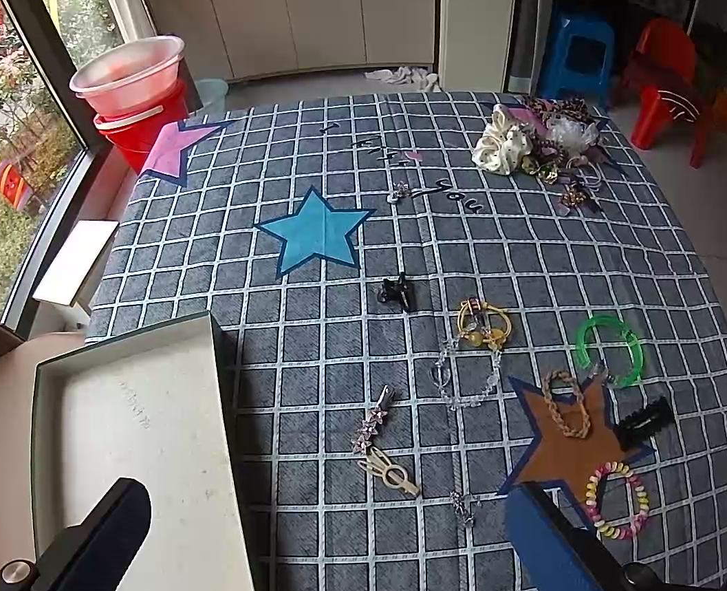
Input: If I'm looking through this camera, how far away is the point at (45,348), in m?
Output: Around 0.546m
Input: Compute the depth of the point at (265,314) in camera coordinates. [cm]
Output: Around 41.2cm
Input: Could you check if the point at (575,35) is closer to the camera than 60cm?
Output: Nope
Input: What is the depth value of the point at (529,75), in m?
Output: Around 1.557m
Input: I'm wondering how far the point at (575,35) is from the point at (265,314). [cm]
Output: Around 177.8cm
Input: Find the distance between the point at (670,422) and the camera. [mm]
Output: Around 332mm
